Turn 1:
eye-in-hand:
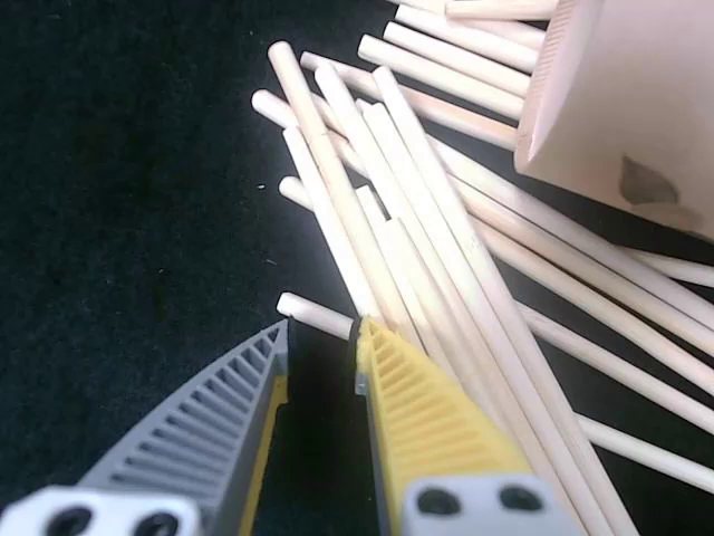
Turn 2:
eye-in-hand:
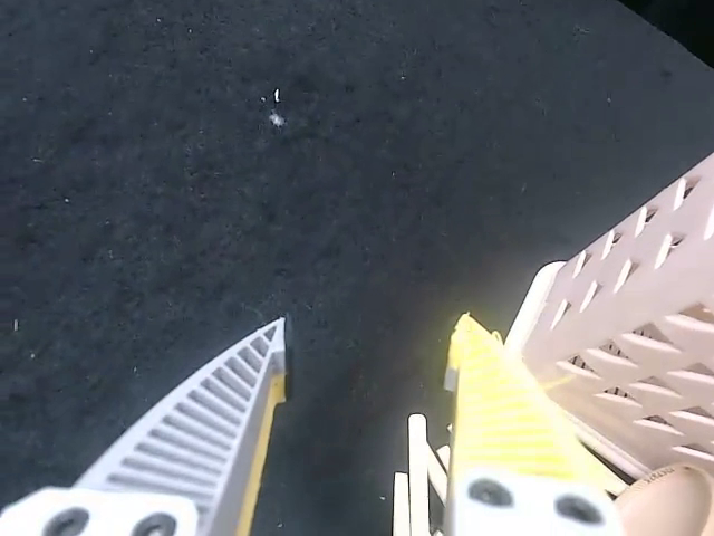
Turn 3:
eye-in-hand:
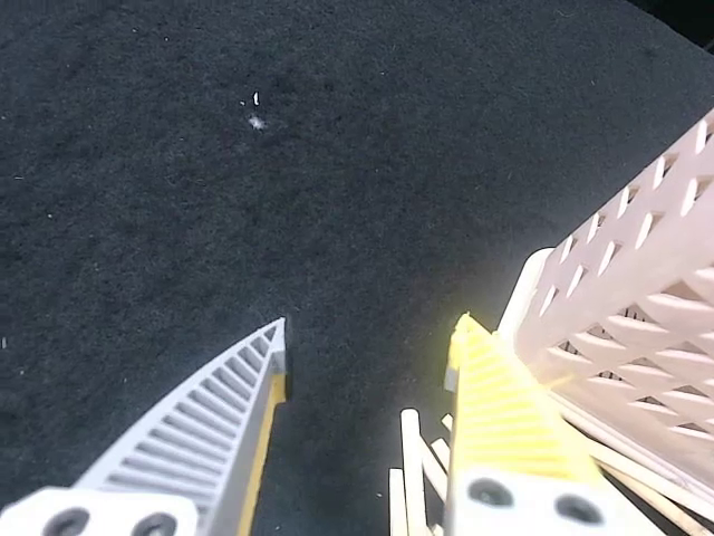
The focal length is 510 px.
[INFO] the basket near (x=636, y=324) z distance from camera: 136 mm
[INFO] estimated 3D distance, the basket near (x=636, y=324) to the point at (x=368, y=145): 138 mm
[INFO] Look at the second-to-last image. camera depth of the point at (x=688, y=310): 124 mm
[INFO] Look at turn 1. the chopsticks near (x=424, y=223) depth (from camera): 142 mm
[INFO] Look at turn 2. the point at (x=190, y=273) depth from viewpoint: 183 mm
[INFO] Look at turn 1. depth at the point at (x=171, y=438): 90 mm
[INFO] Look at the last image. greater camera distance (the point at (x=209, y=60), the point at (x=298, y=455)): the point at (x=209, y=60)
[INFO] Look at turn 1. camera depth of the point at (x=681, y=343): 146 mm
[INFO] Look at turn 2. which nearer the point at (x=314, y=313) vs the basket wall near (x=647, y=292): the basket wall near (x=647, y=292)
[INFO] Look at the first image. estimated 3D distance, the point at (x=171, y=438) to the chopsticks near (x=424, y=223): 85 mm
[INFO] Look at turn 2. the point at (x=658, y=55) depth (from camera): 335 mm
